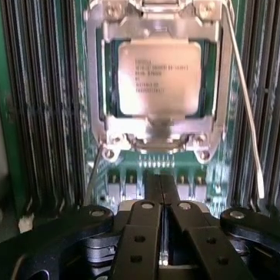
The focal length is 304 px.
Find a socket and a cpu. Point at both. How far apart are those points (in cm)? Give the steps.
Socket: at (98, 95), depth ≈ 16.8 cm
Cpu: at (155, 77), depth ≈ 15.6 cm
Gap across the image ≈ 3.2 cm
Depth gap = 16.8 - 15.6 = 1.2 cm
Total distance = √(gap across the image² + depth gap²) = √(3.2² + 1.2²) = 3.4 cm
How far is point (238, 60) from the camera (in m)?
0.16
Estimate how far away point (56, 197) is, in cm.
18.7
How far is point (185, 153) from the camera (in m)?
0.18
